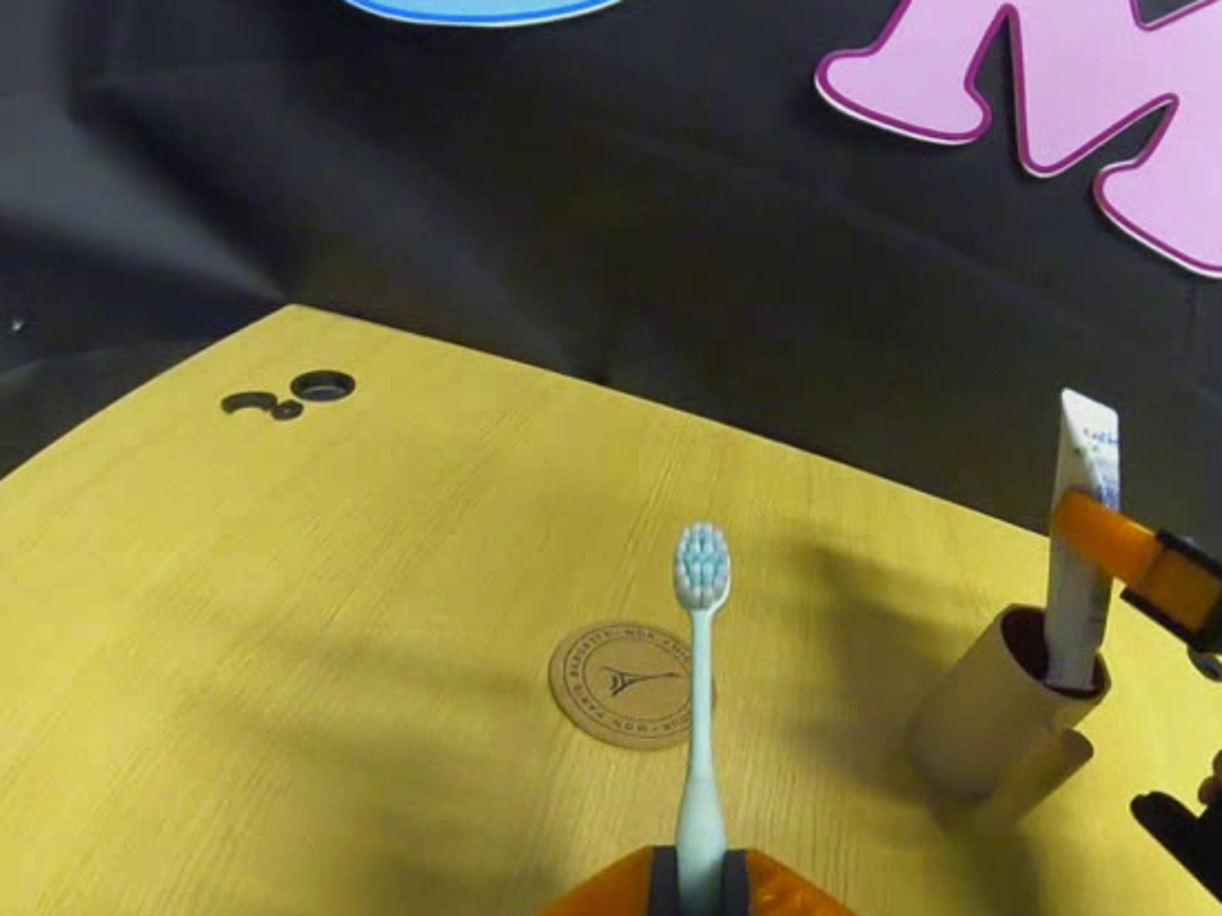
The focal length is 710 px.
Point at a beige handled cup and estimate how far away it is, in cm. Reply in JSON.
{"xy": [1001, 748], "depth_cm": 32.8}
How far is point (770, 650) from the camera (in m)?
0.415
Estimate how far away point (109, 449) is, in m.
0.355
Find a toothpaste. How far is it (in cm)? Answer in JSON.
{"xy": [1070, 608], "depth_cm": 30.2}
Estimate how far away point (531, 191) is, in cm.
44.7
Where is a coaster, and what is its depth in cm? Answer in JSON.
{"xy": [626, 659], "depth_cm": 37.7}
